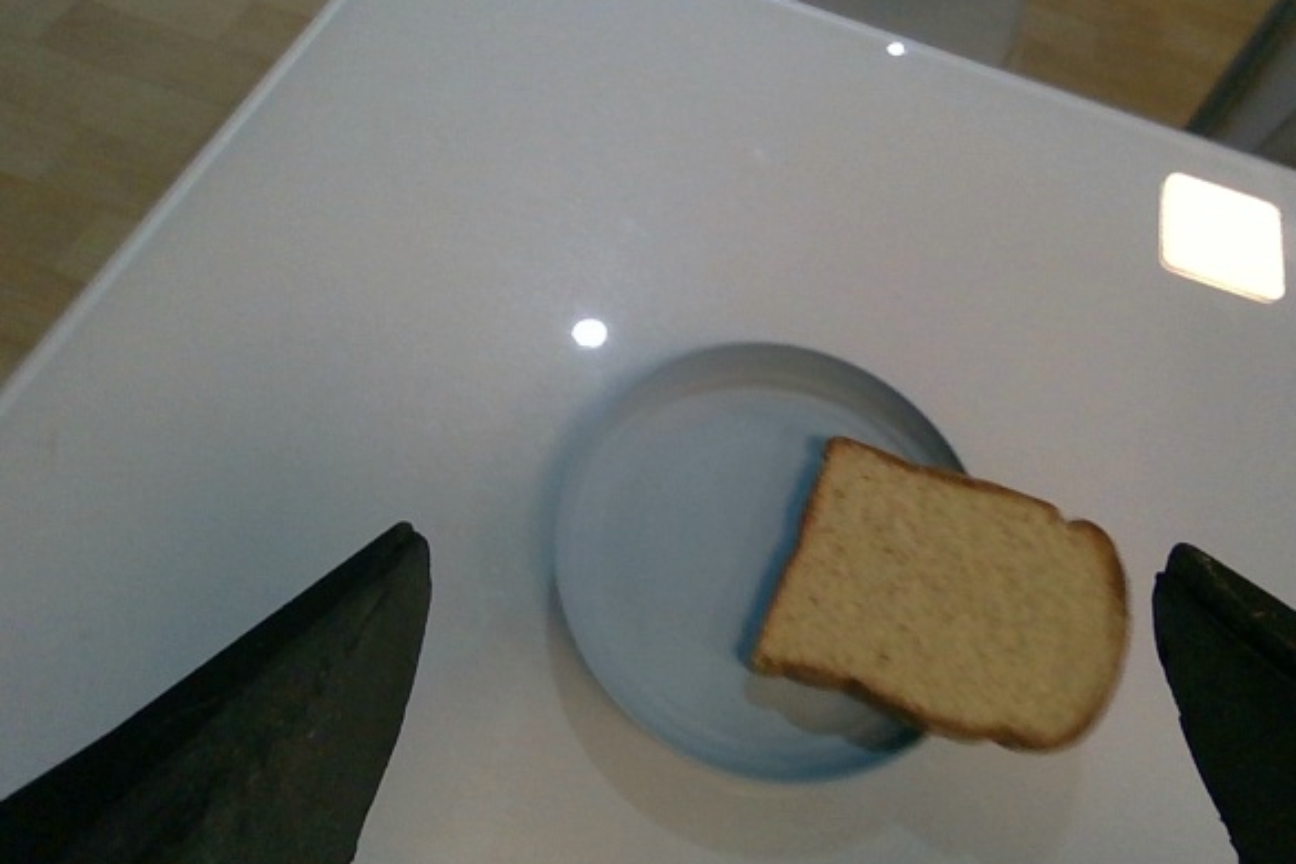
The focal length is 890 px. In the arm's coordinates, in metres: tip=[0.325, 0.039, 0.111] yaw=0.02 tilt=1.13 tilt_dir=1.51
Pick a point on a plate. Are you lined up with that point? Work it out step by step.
Plate: at (654, 568)
Going straight down, the gripper lands at: (578, 849)
Offset right in the image ~ 0.023 m
Offset up in the image ~ 0.114 m
Image right, in the arm's axes = (cos(yaw), sin(yaw)) = (cos(0.02), sin(0.02)) = (1.000, 0.020)
Image up, in the arm's axes = (-sin(yaw), cos(yaw)) = (-0.020, 1.000)
Move = offset right * image right + offset up * image up = 0.023 * (1.000, 0.020) + 0.114 * (-0.020, 1.000) = (0.021, 0.114) m
Target = tip + move = (0.325, 0.039) + (0.021, 0.114) = (0.346, 0.153) m
Distance to move = sqrt(0.021**2 + 0.114**2) = 0.116 m
Lined up (within 0.02 m)? 0.116 >= 0.02, so no
